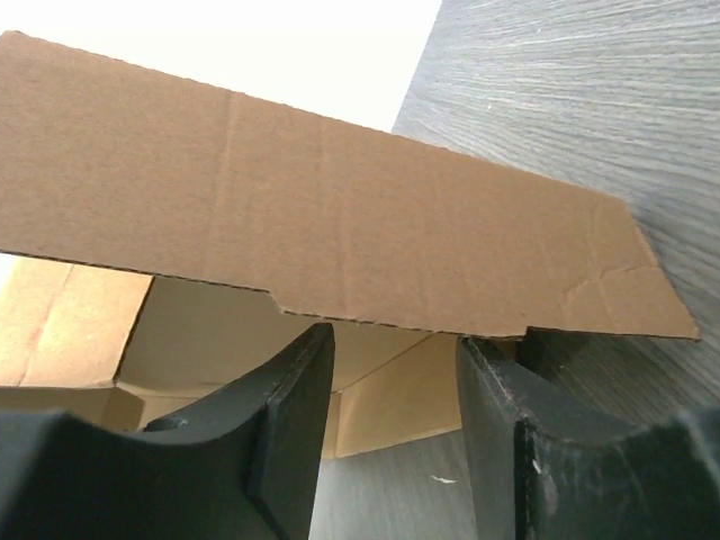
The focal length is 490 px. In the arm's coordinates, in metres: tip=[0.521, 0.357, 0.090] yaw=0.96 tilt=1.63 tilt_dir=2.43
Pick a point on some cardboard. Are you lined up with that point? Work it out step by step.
Cardboard: at (114, 165)
Spot straight below the gripper: (572, 396)
Gap right in the image ≈ 0.032 m (measured in the arm's xy plane; from this camera angle, the point appears left of the landing spot)
Gap up in the image ≈ -0.011 m (measured in the arm's xy plane; from this camera angle, the point appears above the landing spot)
Image right, in the arm's axes = (cos(yaw), sin(yaw)) = (cos(0.96), sin(0.96)) = (0.574, 0.819)
Image up, in the arm's axes = (-sin(yaw), cos(yaw)) = (-0.819, 0.574)
Move = gap right × image right + gap up × image up = 0.032 × (0.574, 0.819) + (-0.011) × (-0.819, 0.574) = (0.027, 0.020) m
Goal = tip + move = (0.521, 0.357) + (0.027, 0.020) = (0.548, 0.377) m
Length of the move = √(0.027² + 0.020²) = 0.034 m
Lined up (within 0.02 m)? 0.034 ≥ 0.02, so no
